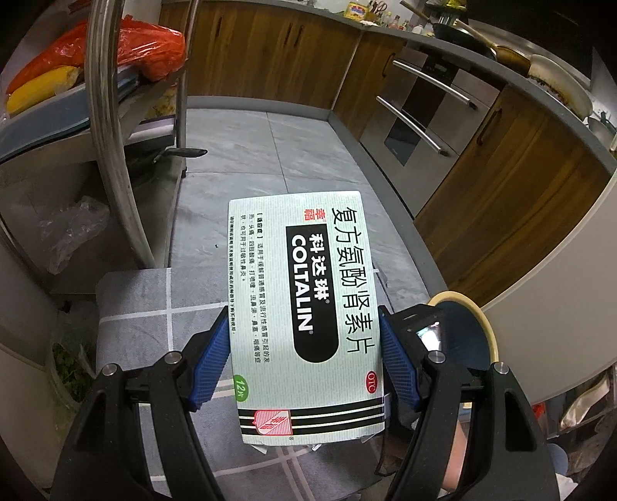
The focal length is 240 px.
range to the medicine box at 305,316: 4.0 in
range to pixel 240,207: 4.5 in
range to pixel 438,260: 28.9 in
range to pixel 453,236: 26.2 in
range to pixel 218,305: 13.2 in
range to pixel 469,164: 22.5 in
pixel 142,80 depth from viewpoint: 9.6 in
